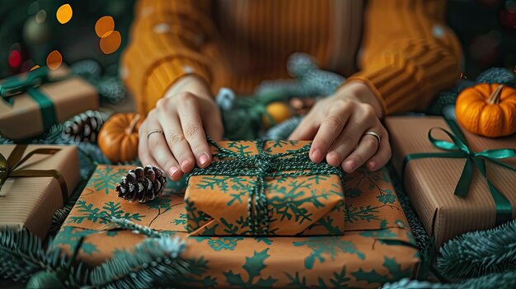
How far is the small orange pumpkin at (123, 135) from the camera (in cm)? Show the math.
Edge pixels: (120, 113), (120, 162)
Actual size ~ 7.7 cm
Size in pixels = 162 - 113 = 49 px
Focal length ~ 500 px
Depth = focal length * actual size / size in pixels = 500 * 7.7 / 49 = 78.6 cm
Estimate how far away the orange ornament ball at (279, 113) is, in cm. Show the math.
Edge pixels: (266, 113), (292, 113)
Actual size ~ 4.7 cm
Size in pixels = 292 - 266 = 26 px
Depth = focal length * actual size / size in pixels = 500 * 4.7 / 26 = 90.4 cm
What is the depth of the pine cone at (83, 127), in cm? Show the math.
Edge pixels: (64, 123), (104, 123)
Actual size ~ 6.6 cm
Size in pixels = 104 - 64 = 40 px
Depth = focal length * actual size / size in pixels = 500 * 6.6 / 40 = 82.5 cm
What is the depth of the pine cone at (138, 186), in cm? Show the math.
Edge pixels: (116, 185), (165, 185)
Actual size ~ 6.4 cm
Size in pixels = 165 - 116 = 49 px
Depth = focal length * actual size / size in pixels = 500 * 6.4 / 49 = 65.3 cm
